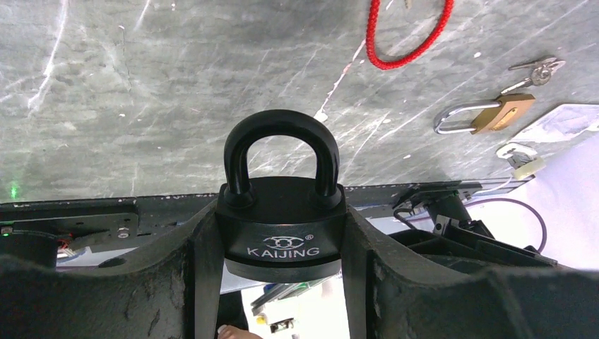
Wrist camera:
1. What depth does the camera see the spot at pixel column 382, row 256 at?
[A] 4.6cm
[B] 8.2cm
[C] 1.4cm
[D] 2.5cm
B
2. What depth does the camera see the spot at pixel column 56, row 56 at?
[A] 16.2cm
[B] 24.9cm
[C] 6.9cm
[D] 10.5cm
A
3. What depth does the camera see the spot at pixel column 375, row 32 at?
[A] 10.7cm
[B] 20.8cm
B
